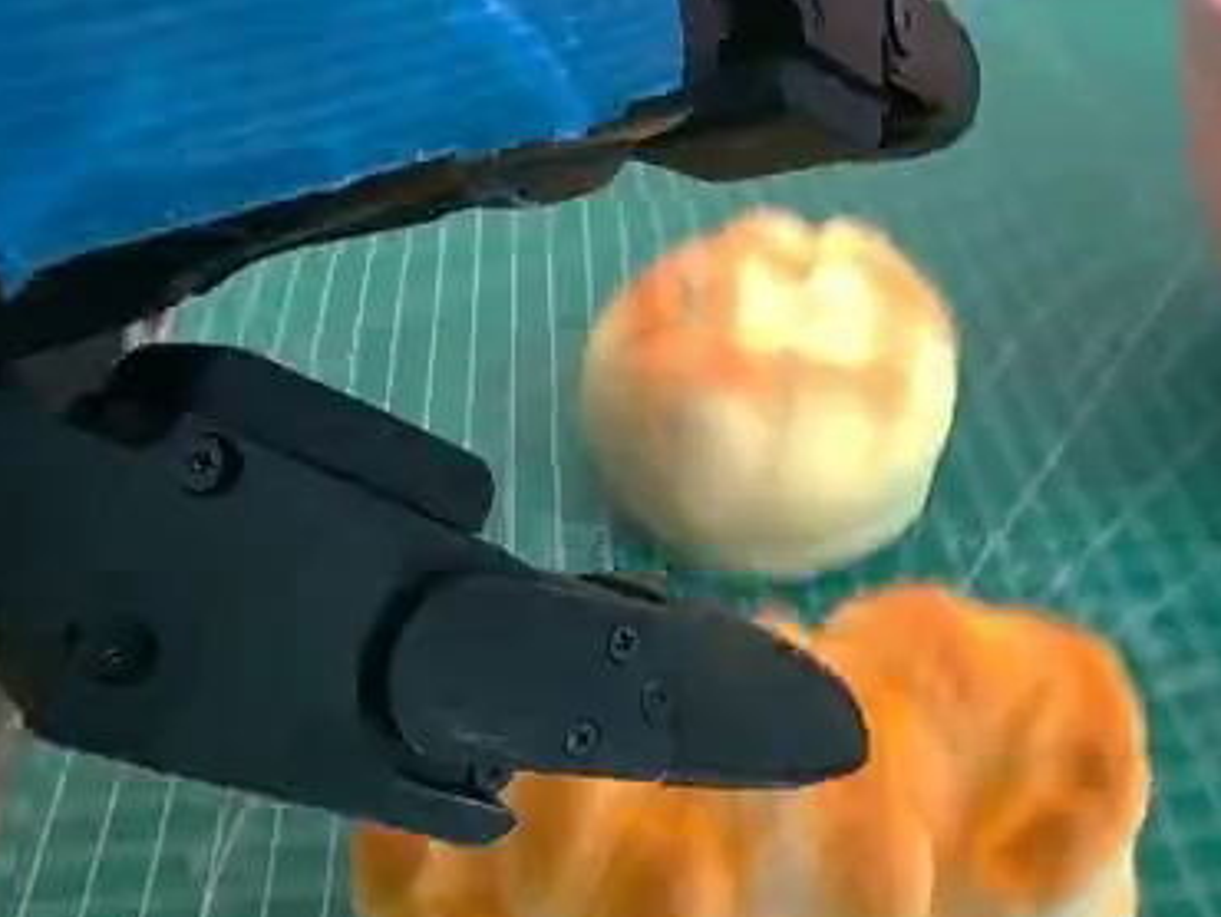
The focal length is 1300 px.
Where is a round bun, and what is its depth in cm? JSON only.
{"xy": [767, 394], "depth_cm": 23.0}
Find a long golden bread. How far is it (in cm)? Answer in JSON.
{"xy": [787, 865], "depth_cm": 16.2}
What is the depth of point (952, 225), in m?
0.347
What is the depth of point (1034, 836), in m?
0.168
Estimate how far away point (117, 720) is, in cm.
7.7
